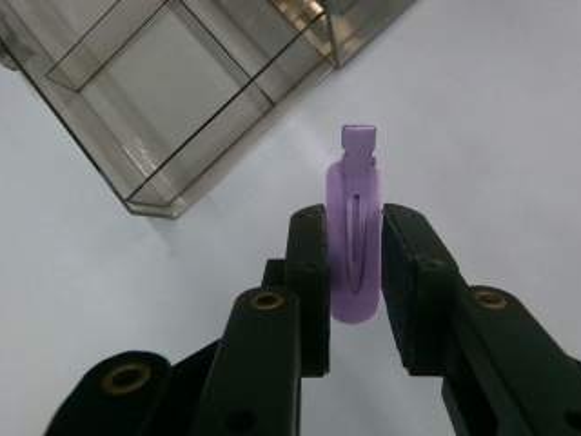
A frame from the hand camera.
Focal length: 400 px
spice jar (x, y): spice jar not found
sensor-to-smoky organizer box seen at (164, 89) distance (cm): 18.1
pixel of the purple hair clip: (356, 226)
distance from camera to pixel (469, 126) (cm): 15.2
